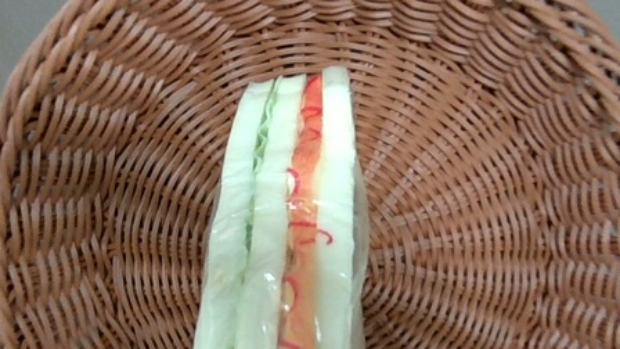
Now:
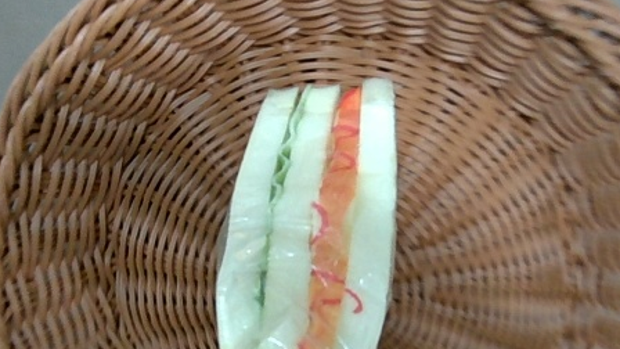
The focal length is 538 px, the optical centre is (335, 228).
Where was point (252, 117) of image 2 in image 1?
[236, 101]
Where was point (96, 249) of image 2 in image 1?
[93, 237]
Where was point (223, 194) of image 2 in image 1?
[212, 175]
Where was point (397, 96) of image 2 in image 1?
[369, 75]
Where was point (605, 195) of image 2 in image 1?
[566, 155]
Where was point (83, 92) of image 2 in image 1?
[78, 81]
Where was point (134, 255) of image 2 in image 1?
[130, 240]
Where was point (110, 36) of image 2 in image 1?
[101, 27]
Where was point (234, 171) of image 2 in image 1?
[221, 152]
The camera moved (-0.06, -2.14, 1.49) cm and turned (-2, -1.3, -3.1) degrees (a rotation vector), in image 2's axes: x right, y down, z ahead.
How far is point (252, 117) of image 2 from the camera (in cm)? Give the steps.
Match in image 1: (236, 101)
Lens distortion: small
Without the rotation = (236, 101) rotated by (2, 1.3, 3.1) degrees = (255, 77)
Parallax in y = 77 - 117 = -40 px
Pixels from centre = 77 - 228 = -151 px
Depth = (focal length × move down - pixels from centre × move ahead) / parallax = (538 × (-2.14) - (-151) × 1.49) / (-40) = (-1151.32 - (-224.99)) / (-40) = -926.33 / (-40) = 23.2 cm
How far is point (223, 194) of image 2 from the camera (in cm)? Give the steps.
Match in image 1: (212, 175)
Lens distortion: small
Without the rotation = (212, 175) rotated by (2, 1.3, 3.1) degrees = (228, 150)
Parallax in y = 150 - 194 = -44 px
Pixels from centre = 150 - 228 = -78 px
Depth = (focal length × move down - pixels from centre × move ahead) / parallax = (538 × (-2.14) - (-78) × 1.49) / (-44) = (-1151.32 - (-116.22)) / (-44) = -1035.1 / (-44) = 23.5 cm
